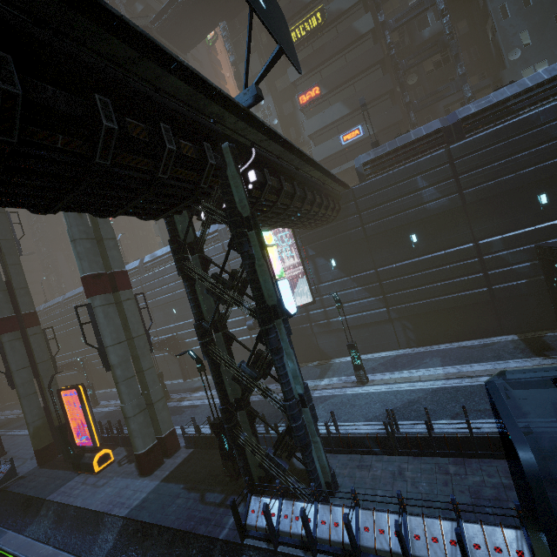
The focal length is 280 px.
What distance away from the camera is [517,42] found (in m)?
24.0

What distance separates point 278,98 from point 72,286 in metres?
58.5

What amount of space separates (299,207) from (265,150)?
3.73m

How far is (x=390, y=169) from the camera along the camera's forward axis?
18812 millimetres

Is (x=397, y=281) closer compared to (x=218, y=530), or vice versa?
(x=218, y=530)

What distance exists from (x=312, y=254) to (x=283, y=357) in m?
13.9

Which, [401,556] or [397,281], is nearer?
[401,556]

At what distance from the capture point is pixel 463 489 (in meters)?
7.99

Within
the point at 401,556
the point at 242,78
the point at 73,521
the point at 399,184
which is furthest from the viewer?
the point at 242,78

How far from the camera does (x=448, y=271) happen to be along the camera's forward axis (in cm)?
1766

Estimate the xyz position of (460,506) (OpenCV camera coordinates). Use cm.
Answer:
(494, 616, 754)

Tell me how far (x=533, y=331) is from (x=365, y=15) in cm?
3024

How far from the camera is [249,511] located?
888cm

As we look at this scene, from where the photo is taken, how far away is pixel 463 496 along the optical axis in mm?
7785

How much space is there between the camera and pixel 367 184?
19.1 metres

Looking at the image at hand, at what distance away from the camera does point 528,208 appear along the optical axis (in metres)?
15.7

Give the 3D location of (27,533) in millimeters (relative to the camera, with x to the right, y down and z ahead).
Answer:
(-12213, 12383, 13547)

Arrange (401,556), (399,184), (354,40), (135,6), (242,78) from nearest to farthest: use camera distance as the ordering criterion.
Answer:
(401,556) < (399,184) < (354,40) < (242,78) < (135,6)

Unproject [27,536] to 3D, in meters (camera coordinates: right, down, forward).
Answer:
(-11.14, 11.45, 12.36)

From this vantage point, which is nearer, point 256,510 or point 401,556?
point 401,556

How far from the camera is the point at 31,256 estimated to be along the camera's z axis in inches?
2918

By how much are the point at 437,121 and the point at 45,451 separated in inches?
1314

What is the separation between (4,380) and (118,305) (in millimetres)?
58051
